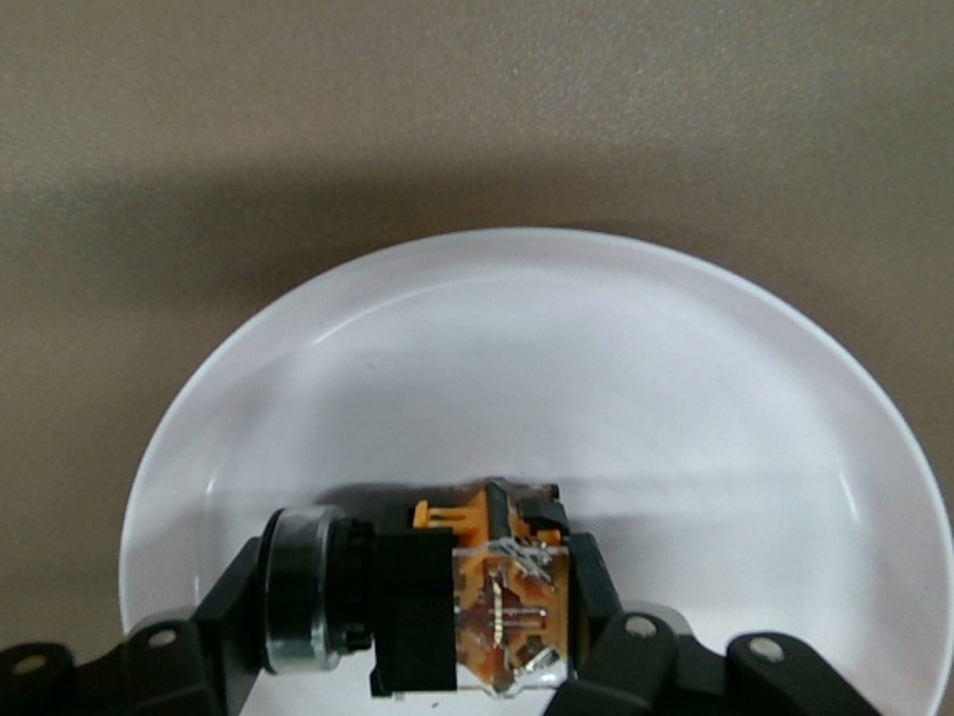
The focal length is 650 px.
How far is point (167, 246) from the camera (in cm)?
15.0
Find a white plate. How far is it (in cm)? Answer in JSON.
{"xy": [753, 488], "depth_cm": 15.0}
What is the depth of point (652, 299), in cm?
13.8
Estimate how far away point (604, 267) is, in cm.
13.6
